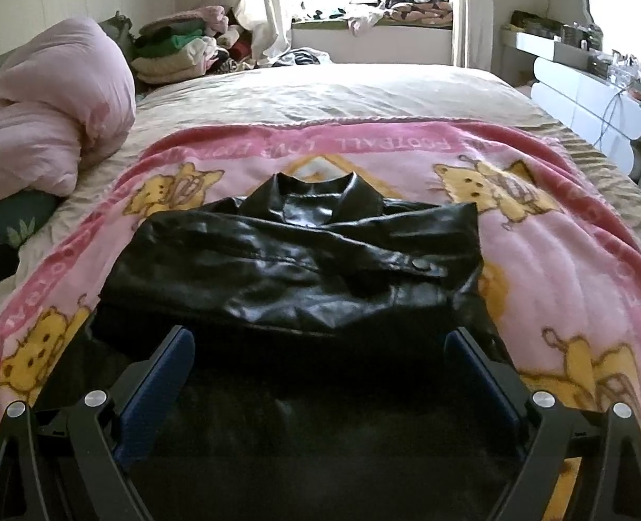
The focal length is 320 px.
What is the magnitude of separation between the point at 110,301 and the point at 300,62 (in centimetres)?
235.8

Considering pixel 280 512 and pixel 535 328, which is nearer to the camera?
pixel 280 512

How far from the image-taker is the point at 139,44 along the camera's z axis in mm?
1529

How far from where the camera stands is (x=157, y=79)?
163.5cm

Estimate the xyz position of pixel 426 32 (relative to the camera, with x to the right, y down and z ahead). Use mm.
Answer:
(891, -1878, 2090)

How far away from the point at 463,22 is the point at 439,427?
277.9cm

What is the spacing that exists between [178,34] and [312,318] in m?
2.094

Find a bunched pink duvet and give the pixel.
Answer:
(22, 128)

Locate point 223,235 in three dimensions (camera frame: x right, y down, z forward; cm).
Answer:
(-11.4, -2.9, 36.9)

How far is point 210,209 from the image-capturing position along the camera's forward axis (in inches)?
17.50

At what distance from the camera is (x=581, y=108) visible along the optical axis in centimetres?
117.4

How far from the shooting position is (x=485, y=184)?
46.2cm

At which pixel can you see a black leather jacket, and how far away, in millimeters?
(300, 265), 335 millimeters

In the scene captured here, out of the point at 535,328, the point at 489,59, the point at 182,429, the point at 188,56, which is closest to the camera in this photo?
the point at 182,429

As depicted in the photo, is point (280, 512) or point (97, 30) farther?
point (97, 30)

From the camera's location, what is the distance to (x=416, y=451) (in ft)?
0.653

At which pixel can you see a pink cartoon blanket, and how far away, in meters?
(574, 243), 0.337 meters

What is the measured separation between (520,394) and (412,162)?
1.724 ft

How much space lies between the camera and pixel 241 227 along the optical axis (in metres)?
0.379

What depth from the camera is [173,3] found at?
6.583 ft
